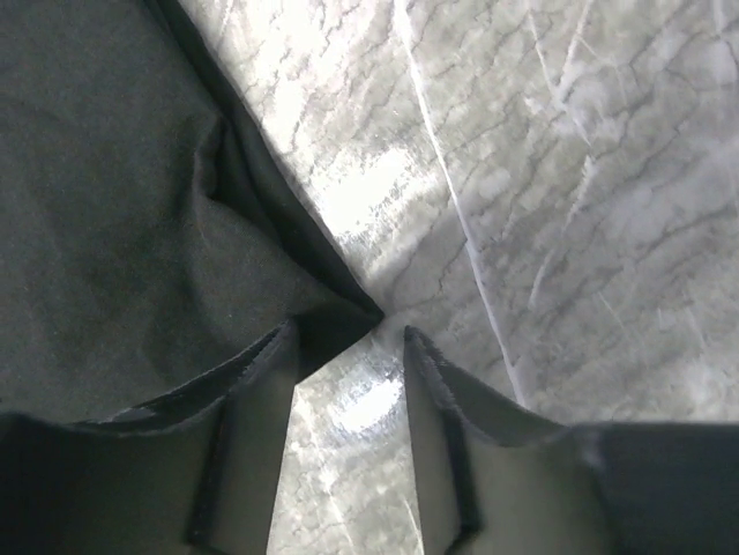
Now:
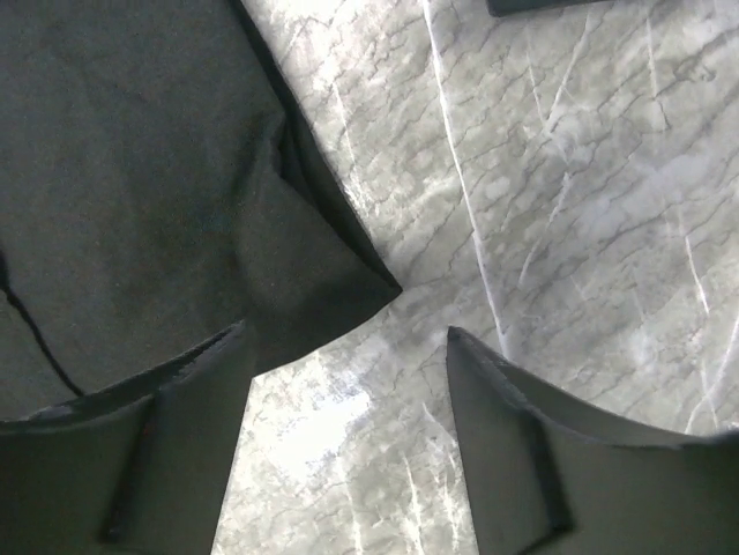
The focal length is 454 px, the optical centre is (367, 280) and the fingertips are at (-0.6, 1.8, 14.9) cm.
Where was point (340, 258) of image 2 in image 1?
[300, 283]
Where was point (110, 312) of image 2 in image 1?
[52, 363]
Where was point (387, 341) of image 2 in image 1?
[373, 373]
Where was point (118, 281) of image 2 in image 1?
[55, 328]
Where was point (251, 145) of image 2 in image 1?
[185, 157]
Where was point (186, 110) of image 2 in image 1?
[103, 124]
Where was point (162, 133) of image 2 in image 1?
[80, 155]
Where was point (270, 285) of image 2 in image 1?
[228, 316]
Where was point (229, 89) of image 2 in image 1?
[146, 93]
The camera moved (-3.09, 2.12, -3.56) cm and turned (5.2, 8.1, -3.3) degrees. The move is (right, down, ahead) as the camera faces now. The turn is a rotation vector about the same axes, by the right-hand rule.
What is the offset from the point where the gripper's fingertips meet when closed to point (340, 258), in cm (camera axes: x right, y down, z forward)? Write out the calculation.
In image 1: (300, 283)
Lens distortion: small
Without the rotation = (300, 283) rotated by (-5.2, -8.1, 3.3) degrees = (231, 319)
Shift in x = 231 − 340 = -109 px
Pixels from centre = 231 − 367 = -136 px
Depth = (focal length × move right − pixels from centre × move ahead) / shift = (454 × (-3.09) − (-136) × (-3.56)) / (-109) = (-1402.86 − 484.16) / (-109) = -1887.02 / (-109) = 17.3 cm
Right of the camera = (x − centre x) × depth / focal length = (340 − 367) × 17.3 / 454 = -1.0 cm
Down from the camera = (y − centre y) × depth / focal length = (258 − 280) × 17.3 / 454 = -0.8 cm
From the fingertips = (right, down, depth) − fingertips = (-1.0, -0.8, 17.3) − (-0.6, 1.8, 14.9) = (-0.4, -2.6, 2.4) cm
Between the fingers? no
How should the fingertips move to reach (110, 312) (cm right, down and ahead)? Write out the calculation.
In image 1: (52, 363)
Lens distortion: small
Without the rotation = (52, 363) rotated by (-5.2, -8.1, 3.3) degrees = (-69, 396)
Shift in x = -69 − 110 = -179 px
Pixels from centre = -69 − 367 = -436 px
Depth = (focal length × move right − pixels from centre × move ahead) / shift = (454 × (-3.09) − (-436) × (-3.56)) / (-179) = (-1402.86 − 1552.16) / (-179) = -2955.02 / (-179) = 16.5 cm
Right of the camera ≈ -9.5 cm
Down from the camera ≈ 1.2 cm
From the fingertips = (right, down, depth) − fingertips = (-9.5, 1.2, 16.5) − (-0.6, 1.8, 14.9) = (-8.9, -0.6, 1.6) cm
Between the fingers? no
